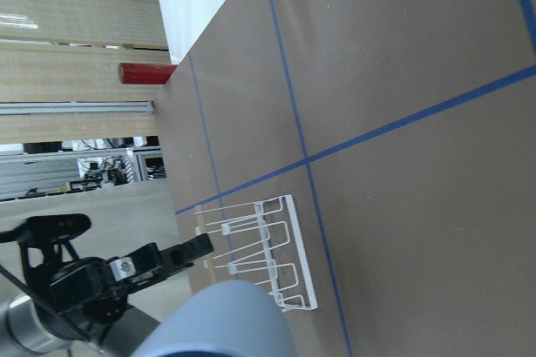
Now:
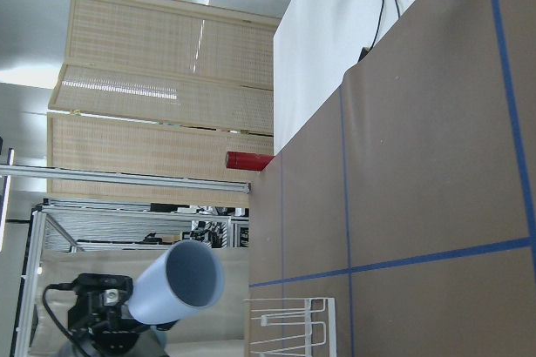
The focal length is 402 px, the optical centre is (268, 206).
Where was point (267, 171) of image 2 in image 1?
[173, 81]
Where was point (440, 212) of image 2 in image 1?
[420, 64]
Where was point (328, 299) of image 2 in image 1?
[284, 196]
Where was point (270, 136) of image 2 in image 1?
[161, 49]
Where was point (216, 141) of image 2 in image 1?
[95, 60]
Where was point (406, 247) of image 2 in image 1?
[379, 115]
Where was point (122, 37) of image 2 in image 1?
out of view
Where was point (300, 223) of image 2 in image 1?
[231, 127]
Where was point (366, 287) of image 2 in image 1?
[332, 172]
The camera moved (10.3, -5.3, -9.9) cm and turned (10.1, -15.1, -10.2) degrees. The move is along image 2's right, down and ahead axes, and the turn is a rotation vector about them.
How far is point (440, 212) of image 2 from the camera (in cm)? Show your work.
Match in image 1: (420, 64)
Lens distortion: small
With the camera's turn undone = (420, 64) rotated by (-10.1, 15.1, 10.2) degrees = (568, 166)
Parallax in x = 568 - 440 = 128 px
Pixels from centre = 568 - 268 = 300 px
Depth = (focal length · move right - pixels from centre · move ahead) / parallax = (402 · 10.3 - 300 · (-9.9)) / 128 = (4140.6 - (-2970)) / 128 = 7110.6 / 128 = 55.6 cm
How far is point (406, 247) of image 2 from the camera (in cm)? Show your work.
Match in image 1: (379, 115)
Lens distortion: small
With the camera's turn undone = (379, 115) rotated by (-10.1, 15.1, 10.2) degrees = (511, 214)
Parallax in x = 511 - 406 = 105 px
Pixels from centre = 511 - 268 = 243 px
Depth = (focal length · move right - pixels from centre · move ahead) / parallax = (402 · 10.3 - 243 · (-9.9)) / 105 = (4140.6 - (-2405.7)) / 105 = 6546.3 / 105 = 62.3 cm
